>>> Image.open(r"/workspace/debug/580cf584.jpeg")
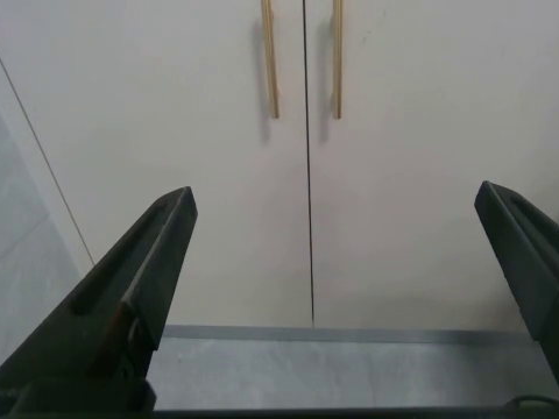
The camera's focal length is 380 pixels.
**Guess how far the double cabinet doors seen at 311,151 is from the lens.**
55 centimetres

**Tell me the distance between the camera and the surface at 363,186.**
57 centimetres

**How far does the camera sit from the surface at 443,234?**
60 centimetres

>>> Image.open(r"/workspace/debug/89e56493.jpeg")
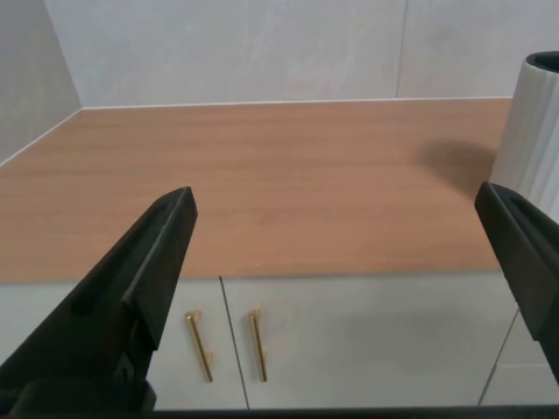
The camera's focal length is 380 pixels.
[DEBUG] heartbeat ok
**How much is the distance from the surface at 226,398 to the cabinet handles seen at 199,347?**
19 centimetres

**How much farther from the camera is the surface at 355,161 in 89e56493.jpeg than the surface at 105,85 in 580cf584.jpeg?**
12 centimetres

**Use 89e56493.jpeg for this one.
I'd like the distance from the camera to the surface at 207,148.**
73 centimetres

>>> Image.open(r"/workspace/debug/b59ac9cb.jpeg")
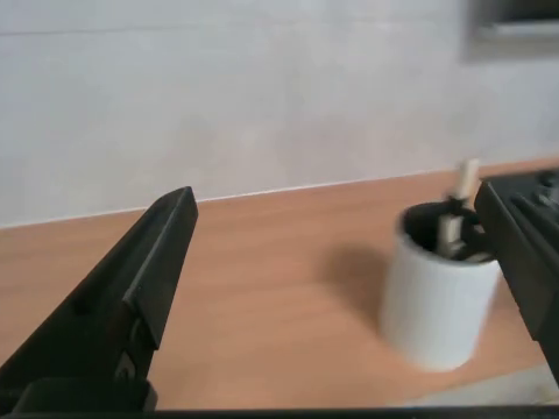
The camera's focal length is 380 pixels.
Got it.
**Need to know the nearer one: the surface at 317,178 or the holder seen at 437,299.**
The holder seen at 437,299

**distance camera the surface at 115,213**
90 centimetres

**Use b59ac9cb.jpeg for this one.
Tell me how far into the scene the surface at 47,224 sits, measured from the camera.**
86 centimetres

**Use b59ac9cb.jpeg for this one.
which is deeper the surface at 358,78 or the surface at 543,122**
The surface at 543,122

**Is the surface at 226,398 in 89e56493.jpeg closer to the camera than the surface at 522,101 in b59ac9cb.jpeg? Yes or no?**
Yes

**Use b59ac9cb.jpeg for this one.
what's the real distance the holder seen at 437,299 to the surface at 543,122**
90 centimetres

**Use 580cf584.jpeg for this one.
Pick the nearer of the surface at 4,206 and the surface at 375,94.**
The surface at 375,94

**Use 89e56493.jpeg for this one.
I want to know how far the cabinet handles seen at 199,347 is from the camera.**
52 centimetres

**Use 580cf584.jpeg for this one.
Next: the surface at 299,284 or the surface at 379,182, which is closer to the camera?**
The surface at 379,182

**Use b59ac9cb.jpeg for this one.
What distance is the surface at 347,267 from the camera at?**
71 centimetres

